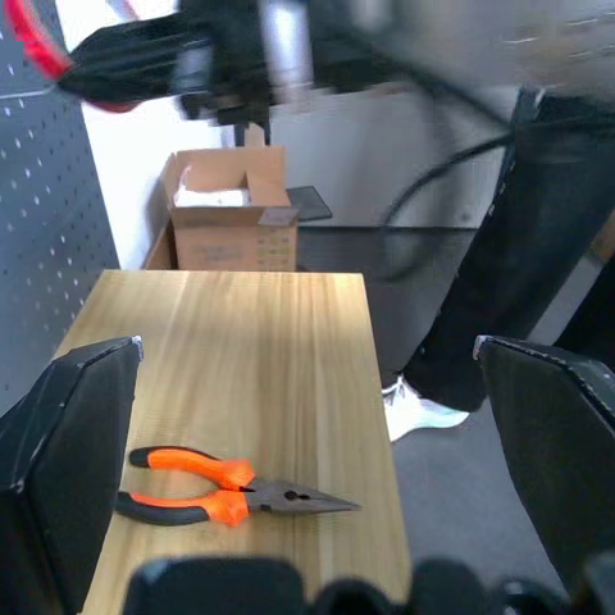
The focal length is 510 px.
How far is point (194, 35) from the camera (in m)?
0.211
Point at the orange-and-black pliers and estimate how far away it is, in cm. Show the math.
Location: (245, 493)
Opposite edges: (237, 523), (238, 460)
Size in pixels = sqrt((238 - 237)**2 + (523 - 460)**2) = 63 px
Actual size ~ 4.1 cm
Distance = focal length * actual size / size in pixels = 510 * 4.1 / 63 = 33.2 cm
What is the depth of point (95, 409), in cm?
8.0
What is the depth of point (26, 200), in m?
0.400
